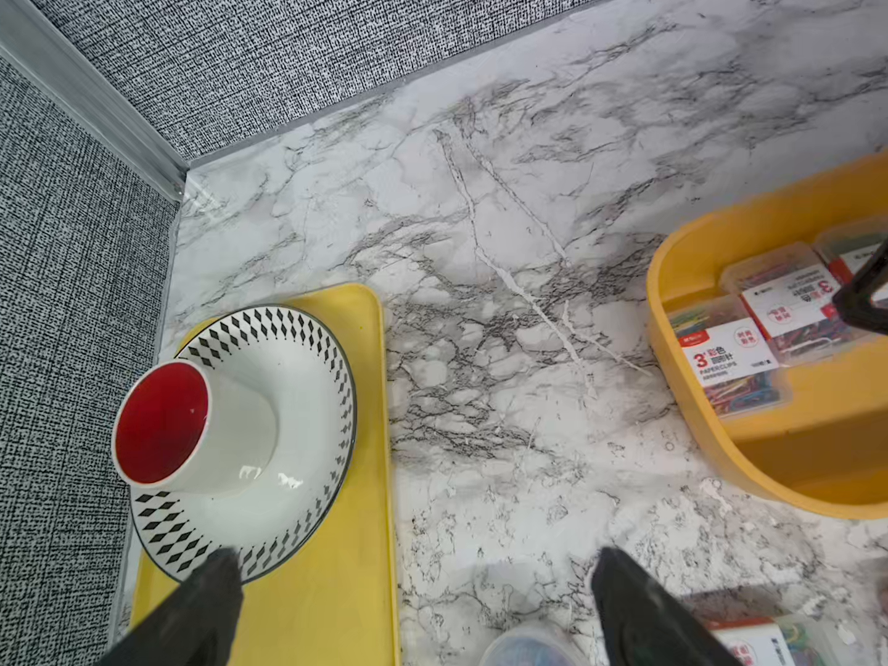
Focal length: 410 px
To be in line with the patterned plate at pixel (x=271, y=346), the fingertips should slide 12.0 centimeters left.
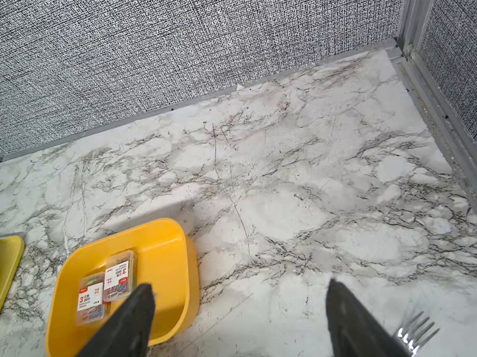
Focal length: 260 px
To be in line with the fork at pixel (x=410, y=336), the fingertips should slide 21.1 centimeters right.
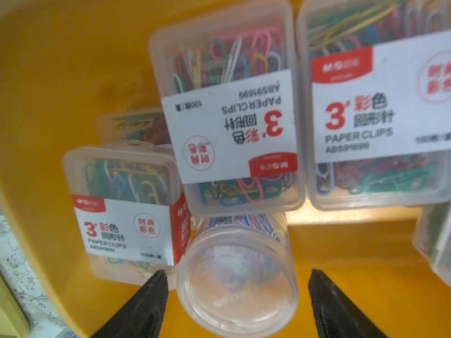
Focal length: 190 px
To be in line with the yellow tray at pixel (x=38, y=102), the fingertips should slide 8.5 centimeters left.
